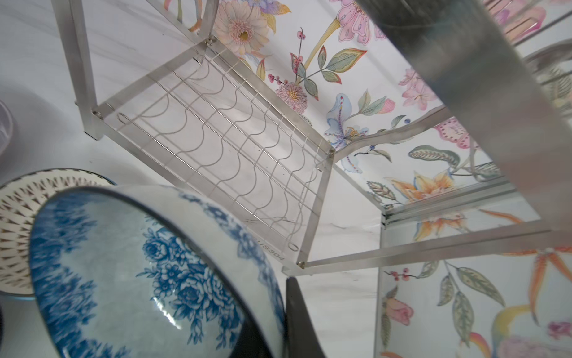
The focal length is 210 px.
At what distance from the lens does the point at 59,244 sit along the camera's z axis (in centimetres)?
8.6

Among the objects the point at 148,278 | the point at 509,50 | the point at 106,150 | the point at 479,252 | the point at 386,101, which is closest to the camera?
the point at 509,50

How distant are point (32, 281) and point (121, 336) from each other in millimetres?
50

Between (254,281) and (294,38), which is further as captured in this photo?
(294,38)

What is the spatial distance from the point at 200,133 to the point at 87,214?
298 millimetres

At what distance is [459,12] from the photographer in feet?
0.290

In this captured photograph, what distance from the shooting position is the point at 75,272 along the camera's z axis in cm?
9.5

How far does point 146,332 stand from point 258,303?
0.095 metres

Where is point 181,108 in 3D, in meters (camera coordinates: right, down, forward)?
(-0.188, -0.119, 0.358)

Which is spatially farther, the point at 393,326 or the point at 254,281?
the point at 393,326

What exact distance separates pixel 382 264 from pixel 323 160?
284 mm

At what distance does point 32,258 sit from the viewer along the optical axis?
0.268ft

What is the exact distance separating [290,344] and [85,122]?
1.175 ft

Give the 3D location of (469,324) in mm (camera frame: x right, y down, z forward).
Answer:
(347, 258, 427)

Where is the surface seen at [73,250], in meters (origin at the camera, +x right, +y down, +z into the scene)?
(-0.098, 0.031, 0.091)

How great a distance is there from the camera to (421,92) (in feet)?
1.463

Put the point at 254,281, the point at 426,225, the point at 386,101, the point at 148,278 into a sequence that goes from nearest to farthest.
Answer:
the point at 254,281 < the point at 148,278 < the point at 386,101 < the point at 426,225

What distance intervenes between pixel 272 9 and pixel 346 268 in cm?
47.8

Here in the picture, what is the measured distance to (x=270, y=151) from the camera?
432mm

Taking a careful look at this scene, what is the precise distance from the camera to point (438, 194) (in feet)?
1.947

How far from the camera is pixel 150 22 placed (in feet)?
1.374

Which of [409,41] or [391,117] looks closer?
[409,41]

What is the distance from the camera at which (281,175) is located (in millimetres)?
429
